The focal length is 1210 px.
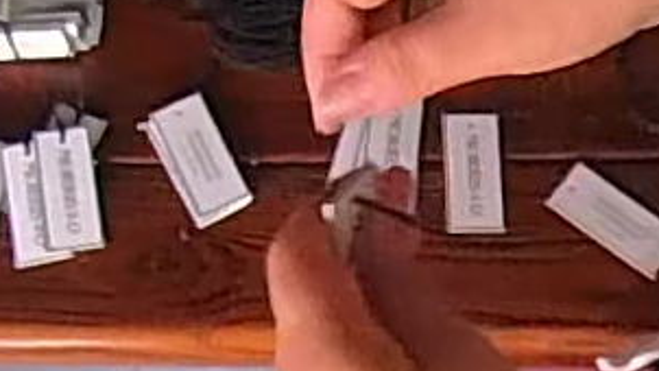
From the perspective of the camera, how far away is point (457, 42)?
1.071 ft

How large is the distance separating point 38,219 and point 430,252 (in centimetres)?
17.9

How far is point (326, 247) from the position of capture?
1.105ft

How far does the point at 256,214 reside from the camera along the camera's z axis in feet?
1.815

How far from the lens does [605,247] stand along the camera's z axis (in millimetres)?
545

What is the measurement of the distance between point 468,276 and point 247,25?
15.8cm

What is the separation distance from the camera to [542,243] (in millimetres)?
548

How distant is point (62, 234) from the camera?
1.808ft

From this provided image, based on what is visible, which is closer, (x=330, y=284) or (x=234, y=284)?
(x=330, y=284)

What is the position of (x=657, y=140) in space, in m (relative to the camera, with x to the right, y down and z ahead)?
(0.148, -0.020, 0.553)

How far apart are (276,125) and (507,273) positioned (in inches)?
4.93

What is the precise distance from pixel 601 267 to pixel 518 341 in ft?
0.165

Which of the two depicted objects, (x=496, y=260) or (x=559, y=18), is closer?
(x=559, y=18)

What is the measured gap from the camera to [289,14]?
0.577m

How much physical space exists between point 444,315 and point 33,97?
0.221 metres

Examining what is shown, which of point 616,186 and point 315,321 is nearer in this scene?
point 315,321

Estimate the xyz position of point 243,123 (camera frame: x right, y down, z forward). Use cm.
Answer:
(-4.0, -2.9, 56.9)

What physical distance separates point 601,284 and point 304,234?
0.240 metres

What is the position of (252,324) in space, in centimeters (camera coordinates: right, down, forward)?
(-3.4, 6.1, 53.8)

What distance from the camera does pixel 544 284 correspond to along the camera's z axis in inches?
21.32

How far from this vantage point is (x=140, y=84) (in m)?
0.578
